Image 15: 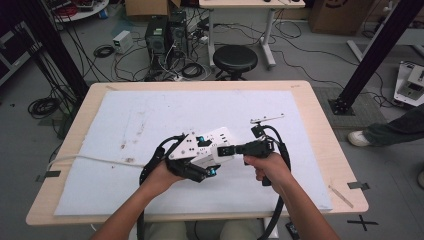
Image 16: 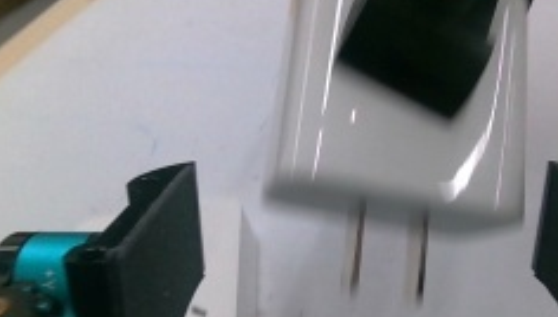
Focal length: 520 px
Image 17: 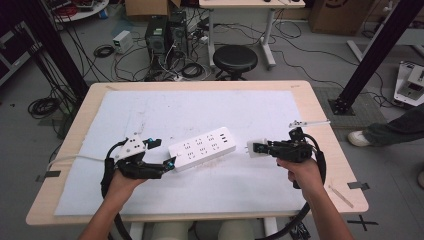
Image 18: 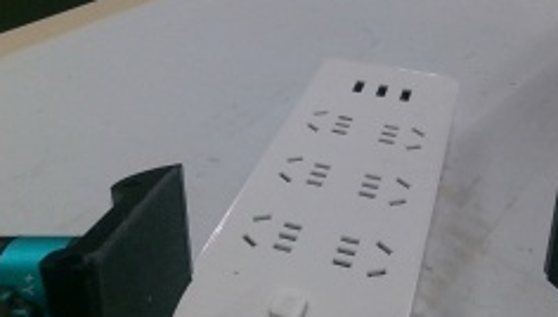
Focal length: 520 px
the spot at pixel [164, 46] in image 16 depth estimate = 45.1 cm
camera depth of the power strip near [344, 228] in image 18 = 21.6 cm
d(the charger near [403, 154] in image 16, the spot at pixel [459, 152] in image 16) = 1.1 cm
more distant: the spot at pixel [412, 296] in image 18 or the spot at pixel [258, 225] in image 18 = the spot at pixel [258, 225] in image 18
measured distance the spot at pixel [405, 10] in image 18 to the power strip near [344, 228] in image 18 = 30.3 cm
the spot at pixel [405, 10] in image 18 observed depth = 45.8 cm
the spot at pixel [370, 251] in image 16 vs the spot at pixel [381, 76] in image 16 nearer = the spot at pixel [381, 76] in image 16
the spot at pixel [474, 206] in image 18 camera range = 26.4 cm
